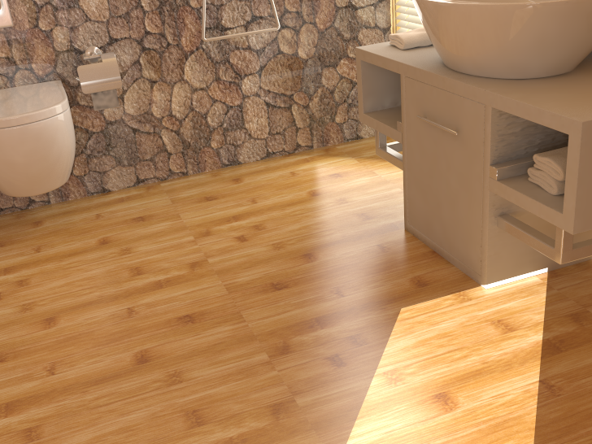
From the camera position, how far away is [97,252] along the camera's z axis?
2.54 metres

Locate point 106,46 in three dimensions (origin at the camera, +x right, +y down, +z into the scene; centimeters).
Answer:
(-75, -69, 286)

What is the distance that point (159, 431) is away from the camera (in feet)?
5.31

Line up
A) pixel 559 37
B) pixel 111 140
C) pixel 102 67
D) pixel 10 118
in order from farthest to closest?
pixel 111 140, pixel 102 67, pixel 10 118, pixel 559 37

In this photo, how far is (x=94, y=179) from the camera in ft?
9.93

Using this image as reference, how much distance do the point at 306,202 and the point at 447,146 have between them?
31.8 inches

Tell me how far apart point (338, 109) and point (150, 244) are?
47.1 inches

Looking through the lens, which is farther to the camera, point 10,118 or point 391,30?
point 391,30

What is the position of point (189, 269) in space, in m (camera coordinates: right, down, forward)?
(-0.35, 0.16, 2.35)

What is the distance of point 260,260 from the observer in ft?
7.76

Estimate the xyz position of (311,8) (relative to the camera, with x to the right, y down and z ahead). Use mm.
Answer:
(63, -907, 3104)

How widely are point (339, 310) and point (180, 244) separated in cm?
75

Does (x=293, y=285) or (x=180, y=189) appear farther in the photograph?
(x=180, y=189)

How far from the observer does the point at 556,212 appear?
5.59 ft

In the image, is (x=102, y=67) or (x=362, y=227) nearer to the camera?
(x=362, y=227)

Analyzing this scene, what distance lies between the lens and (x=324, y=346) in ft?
6.17

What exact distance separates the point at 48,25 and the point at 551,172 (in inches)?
76.8

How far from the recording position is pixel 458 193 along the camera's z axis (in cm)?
210

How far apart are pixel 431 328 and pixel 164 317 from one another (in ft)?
2.50

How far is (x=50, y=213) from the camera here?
2932 millimetres

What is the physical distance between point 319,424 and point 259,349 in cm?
35

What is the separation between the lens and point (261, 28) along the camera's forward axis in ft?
10.0

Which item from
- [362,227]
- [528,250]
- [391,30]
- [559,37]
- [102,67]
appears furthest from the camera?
[391,30]
